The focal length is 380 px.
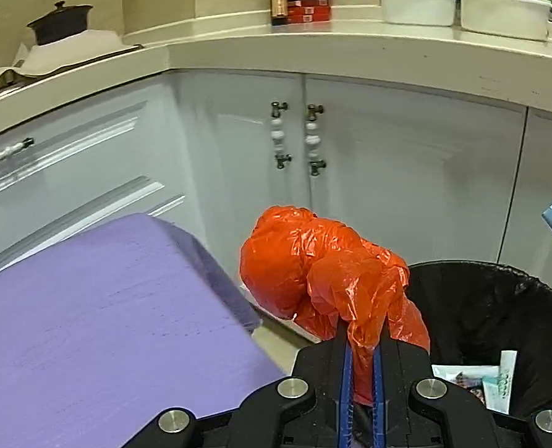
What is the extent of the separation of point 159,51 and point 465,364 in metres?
0.829

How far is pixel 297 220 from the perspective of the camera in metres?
0.149

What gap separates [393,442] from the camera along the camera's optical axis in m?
0.065

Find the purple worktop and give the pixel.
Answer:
[23, 366]

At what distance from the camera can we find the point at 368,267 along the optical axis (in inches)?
4.85

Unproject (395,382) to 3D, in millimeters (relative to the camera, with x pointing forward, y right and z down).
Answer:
(82, 27, 38)

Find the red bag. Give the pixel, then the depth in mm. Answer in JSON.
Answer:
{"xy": [326, 272], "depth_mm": 129}

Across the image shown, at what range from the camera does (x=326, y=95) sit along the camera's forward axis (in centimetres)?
55.0

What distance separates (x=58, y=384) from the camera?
24.1cm

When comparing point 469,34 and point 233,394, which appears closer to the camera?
point 233,394

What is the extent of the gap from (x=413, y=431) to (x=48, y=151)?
807 millimetres

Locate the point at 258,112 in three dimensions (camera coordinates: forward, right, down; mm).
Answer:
(672, -37, -200)

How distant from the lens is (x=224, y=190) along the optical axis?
2.856 feet

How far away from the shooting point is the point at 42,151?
2.173 ft

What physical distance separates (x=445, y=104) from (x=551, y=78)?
14.6cm

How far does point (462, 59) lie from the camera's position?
349 mm

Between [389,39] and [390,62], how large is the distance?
28 millimetres

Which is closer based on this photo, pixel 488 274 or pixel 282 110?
pixel 488 274
